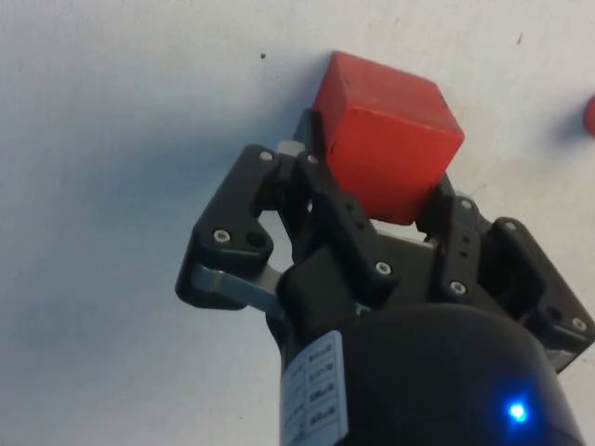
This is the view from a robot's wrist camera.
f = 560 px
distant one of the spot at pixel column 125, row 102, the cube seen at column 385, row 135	The spot at pixel column 125, row 102.
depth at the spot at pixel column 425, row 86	25.2 cm.
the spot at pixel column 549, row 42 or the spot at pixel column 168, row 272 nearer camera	The spot at pixel column 549, row 42.
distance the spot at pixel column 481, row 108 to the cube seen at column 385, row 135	9.0 cm.
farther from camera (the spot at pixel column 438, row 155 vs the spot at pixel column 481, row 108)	The spot at pixel column 481, row 108.
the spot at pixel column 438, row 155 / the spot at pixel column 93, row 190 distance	16.8 cm.
